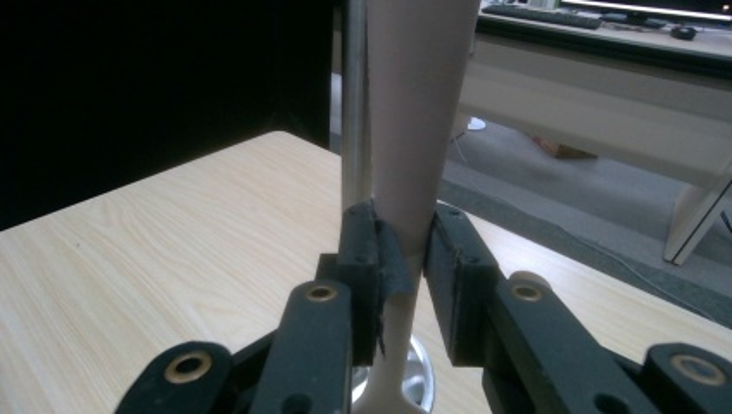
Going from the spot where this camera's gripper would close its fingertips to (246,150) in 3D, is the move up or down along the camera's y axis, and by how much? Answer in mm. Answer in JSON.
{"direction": "up", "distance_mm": 107}

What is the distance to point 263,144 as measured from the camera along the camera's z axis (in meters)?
0.697

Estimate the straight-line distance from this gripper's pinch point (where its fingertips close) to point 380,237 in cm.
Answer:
2.3

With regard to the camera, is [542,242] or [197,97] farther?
[542,242]

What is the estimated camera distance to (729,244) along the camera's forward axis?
1.688 m

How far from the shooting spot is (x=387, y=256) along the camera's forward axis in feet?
0.279

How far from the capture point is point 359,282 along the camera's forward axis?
0.245ft

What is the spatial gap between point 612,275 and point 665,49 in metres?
0.853

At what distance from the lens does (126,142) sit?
849mm

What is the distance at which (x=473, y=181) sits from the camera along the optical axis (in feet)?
6.592

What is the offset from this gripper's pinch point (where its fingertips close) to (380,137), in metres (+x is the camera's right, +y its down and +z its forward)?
(-0.006, -0.021, -0.032)

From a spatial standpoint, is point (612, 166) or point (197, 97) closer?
point (197, 97)

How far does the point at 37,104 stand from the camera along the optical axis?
0.705 metres

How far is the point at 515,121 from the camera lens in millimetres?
1710

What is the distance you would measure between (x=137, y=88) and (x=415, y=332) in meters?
0.812

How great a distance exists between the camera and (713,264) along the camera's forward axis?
1570 millimetres

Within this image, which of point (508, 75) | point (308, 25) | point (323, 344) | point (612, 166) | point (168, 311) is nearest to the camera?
point (323, 344)

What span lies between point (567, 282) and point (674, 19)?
1739mm

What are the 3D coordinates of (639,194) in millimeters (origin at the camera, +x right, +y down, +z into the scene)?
(1471, -67, 1997)

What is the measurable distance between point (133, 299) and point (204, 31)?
0.726m

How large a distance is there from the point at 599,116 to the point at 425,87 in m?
1.716

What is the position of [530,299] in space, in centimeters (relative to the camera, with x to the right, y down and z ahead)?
(3.1, 1.7, 6.9)

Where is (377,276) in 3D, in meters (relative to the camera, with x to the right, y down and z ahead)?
(0.002, 0.014, 0.075)

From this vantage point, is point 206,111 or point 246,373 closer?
point 246,373

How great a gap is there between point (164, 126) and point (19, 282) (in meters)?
0.576

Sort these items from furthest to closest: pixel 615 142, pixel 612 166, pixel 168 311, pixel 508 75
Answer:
pixel 612 166
pixel 508 75
pixel 615 142
pixel 168 311

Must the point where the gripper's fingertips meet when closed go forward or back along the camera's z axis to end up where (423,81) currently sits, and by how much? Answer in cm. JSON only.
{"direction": "back", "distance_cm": 4.3}
